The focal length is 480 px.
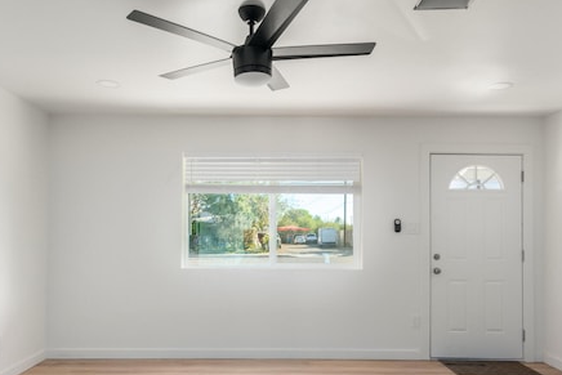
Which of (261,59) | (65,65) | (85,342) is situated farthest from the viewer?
(85,342)

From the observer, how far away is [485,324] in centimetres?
469

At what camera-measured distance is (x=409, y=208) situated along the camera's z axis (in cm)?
474

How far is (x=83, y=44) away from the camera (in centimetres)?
275

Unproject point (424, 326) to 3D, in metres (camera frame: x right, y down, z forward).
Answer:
(1.38, 1.34, 4.68)

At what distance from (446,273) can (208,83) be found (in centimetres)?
295

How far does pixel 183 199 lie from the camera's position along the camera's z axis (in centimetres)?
476

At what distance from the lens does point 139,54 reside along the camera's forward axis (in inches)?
116

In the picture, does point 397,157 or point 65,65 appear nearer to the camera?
point 65,65

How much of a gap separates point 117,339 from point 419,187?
3.28 metres

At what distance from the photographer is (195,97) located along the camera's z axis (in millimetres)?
3972

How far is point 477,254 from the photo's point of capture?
4.72m

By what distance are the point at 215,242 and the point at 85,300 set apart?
1356 millimetres

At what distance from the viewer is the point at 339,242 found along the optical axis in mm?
4874

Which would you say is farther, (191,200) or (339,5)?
(191,200)

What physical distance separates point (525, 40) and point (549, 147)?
2.32m

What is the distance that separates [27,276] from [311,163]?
111 inches

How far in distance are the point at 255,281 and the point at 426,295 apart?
5.44 feet

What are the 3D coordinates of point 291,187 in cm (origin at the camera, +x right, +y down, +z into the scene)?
(11, 0, 479)

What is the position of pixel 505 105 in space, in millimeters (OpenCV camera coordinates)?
(1985, -732, 4218)

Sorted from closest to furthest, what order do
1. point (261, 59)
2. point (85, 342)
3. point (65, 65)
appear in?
point (261, 59)
point (65, 65)
point (85, 342)

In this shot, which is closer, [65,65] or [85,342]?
[65,65]

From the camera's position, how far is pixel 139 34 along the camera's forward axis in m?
2.59
